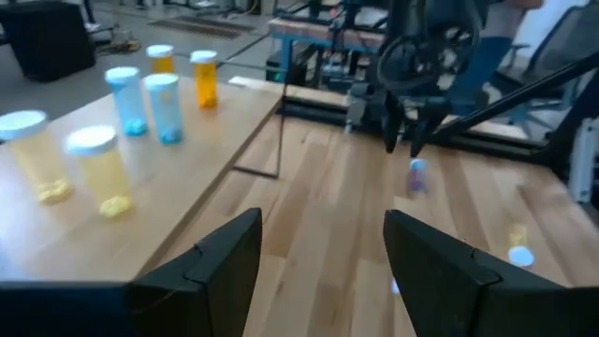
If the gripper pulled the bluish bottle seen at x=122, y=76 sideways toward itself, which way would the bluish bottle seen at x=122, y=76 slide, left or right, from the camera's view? Right
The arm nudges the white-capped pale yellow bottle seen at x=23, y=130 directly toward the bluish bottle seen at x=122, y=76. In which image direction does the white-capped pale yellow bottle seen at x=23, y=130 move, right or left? Right
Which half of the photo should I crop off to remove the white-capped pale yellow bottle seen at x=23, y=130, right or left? Left
